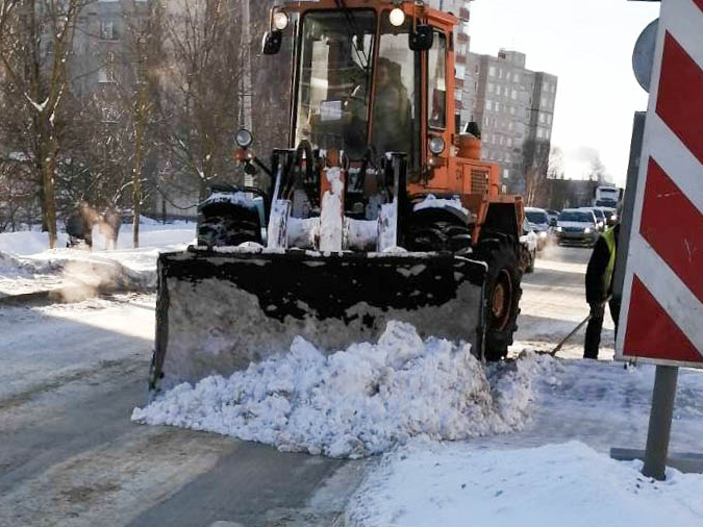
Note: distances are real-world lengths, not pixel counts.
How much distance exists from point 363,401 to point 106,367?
8.75ft

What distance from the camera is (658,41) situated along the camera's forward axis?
124 inches

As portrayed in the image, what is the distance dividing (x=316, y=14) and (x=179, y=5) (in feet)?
96.4

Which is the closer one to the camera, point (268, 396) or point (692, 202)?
point (692, 202)

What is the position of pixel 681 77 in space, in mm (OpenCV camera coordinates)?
(1249, -704, 3150)

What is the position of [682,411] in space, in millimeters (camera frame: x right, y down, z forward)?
(2388, 1072, 6016)

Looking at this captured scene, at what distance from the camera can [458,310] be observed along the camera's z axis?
5497 millimetres

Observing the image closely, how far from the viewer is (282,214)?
22.3ft

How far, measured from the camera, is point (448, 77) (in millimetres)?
7937

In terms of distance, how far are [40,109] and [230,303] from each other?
1297 centimetres

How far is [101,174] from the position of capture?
26294mm

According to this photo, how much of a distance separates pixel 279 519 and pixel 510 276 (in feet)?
15.1

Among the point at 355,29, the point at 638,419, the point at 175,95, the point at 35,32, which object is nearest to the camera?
the point at 638,419

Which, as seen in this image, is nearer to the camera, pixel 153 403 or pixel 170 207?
pixel 153 403

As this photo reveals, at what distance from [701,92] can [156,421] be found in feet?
11.8

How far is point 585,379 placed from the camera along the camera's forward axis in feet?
22.6

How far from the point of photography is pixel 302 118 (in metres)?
8.12

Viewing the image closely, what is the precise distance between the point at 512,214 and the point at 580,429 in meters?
4.33

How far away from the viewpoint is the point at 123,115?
28.4 m

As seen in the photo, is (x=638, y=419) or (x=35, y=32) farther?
(x=35, y=32)

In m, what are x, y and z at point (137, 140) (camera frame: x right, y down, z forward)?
(-5.07, -2.94, 20.61)

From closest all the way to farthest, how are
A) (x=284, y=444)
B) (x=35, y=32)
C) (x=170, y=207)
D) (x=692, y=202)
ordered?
(x=692, y=202) < (x=284, y=444) < (x=35, y=32) < (x=170, y=207)

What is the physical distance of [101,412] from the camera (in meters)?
5.40
